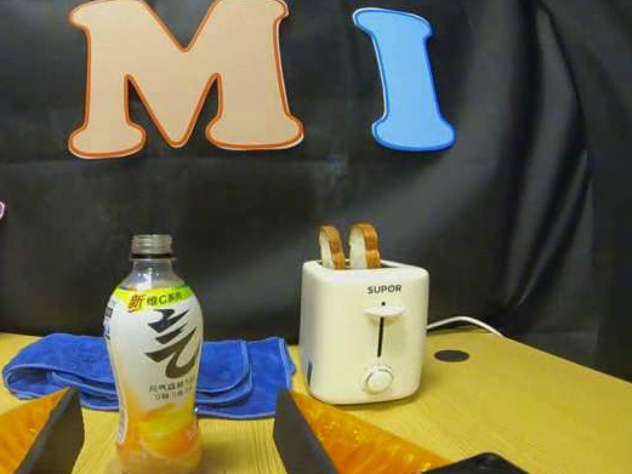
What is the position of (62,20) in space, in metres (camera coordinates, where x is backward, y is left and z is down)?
(-0.490, 0.427, -0.470)

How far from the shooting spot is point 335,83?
2.168ft

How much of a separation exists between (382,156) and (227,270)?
0.370m

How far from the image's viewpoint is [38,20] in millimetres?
476

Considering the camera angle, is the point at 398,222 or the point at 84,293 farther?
the point at 398,222

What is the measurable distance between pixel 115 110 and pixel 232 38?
0.251m

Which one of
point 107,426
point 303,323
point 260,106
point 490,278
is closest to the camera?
point 107,426

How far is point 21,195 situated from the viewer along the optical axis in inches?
20.73

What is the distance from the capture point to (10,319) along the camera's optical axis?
540 mm

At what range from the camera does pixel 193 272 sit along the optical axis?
0.626 meters

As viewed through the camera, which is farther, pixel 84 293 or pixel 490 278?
pixel 490 278

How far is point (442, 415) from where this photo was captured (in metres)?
0.386

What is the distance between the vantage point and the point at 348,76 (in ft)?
2.193

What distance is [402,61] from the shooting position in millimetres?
695

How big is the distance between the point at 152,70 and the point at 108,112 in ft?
0.355

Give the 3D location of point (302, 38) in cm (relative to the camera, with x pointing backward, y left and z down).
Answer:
(-62.8, -0.3, -41.0)

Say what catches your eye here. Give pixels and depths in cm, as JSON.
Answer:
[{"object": "folded blue towel", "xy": [232, 381], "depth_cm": 42.5}, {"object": "white toaster", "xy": [370, 330], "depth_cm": 39.4}]

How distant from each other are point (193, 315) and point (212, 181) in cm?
42.4
